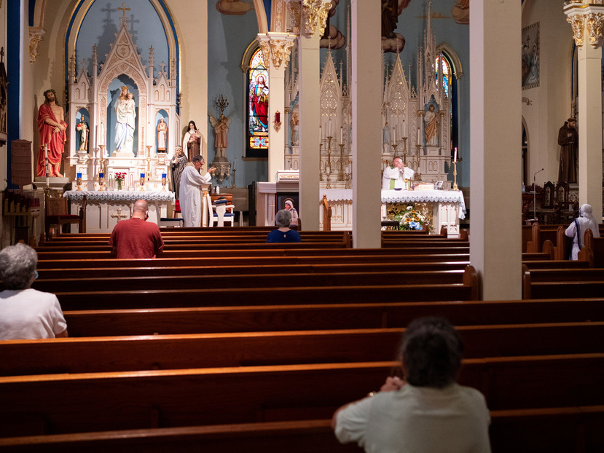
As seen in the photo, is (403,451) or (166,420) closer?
(403,451)

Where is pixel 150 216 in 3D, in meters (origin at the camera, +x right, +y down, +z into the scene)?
(-3.43, -0.22, 15.80)

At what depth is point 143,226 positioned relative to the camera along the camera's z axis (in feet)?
23.1

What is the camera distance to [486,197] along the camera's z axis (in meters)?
4.74

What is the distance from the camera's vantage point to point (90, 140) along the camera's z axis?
1716 centimetres

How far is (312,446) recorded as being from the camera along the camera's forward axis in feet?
7.75

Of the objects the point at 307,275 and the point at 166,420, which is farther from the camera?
the point at 307,275

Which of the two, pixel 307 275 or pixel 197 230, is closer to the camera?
pixel 307 275

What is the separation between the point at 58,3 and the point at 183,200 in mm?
6422

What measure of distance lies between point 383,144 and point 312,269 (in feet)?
45.5

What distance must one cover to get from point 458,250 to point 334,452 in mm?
5048

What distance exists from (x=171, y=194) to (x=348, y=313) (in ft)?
40.9

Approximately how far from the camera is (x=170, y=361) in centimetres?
313

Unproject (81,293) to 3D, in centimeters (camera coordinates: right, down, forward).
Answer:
(-136, 41, 435)

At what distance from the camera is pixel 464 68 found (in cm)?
2107

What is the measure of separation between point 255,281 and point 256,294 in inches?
24.9

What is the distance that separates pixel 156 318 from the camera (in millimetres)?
3685

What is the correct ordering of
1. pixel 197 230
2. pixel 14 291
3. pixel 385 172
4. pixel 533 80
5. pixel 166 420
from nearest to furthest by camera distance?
pixel 166 420 → pixel 14 291 → pixel 197 230 → pixel 385 172 → pixel 533 80

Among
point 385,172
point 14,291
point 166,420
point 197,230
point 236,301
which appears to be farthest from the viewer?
point 385,172

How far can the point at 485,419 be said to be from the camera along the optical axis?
2031 mm

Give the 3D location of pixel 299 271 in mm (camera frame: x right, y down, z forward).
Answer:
(-17, 373, 5739)

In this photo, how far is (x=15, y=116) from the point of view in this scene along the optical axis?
45.4 ft

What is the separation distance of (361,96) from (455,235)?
794cm
